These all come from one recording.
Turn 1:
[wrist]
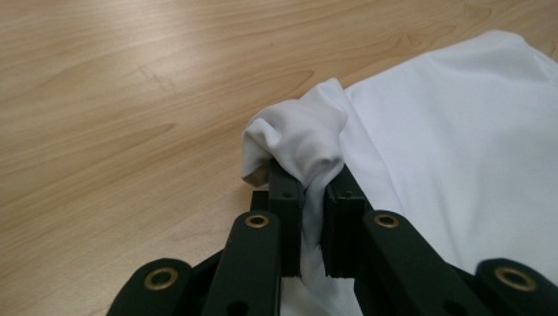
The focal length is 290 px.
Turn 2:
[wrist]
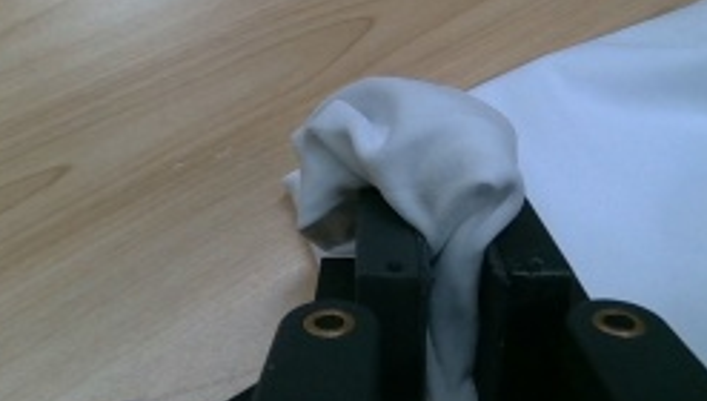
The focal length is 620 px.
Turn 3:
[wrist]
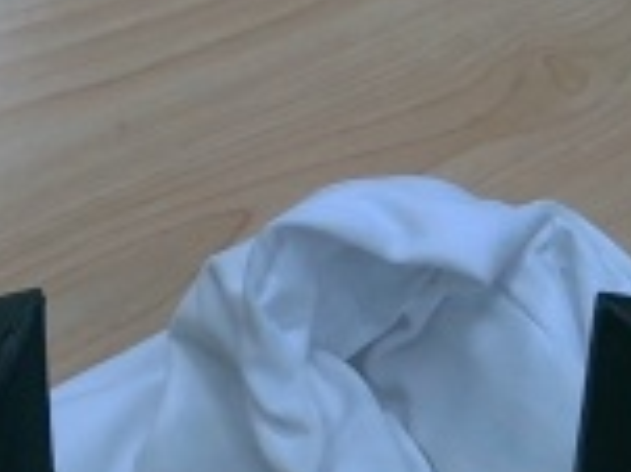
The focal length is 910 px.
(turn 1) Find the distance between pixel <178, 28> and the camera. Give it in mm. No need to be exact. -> 198
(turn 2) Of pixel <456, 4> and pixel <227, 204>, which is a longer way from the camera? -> pixel <456, 4>
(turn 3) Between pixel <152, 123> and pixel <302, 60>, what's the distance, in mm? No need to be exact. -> 46
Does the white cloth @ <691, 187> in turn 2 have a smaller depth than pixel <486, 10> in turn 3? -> Yep.
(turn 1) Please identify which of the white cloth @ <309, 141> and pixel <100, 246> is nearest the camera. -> white cloth @ <309, 141>
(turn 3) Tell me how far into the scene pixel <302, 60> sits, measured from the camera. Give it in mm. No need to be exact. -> 239
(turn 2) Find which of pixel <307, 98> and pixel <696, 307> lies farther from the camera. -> pixel <307, 98>
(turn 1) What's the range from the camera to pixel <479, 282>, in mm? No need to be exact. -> 57
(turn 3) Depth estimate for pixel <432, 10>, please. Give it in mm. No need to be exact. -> 262
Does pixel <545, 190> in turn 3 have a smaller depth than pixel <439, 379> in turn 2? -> Nope.
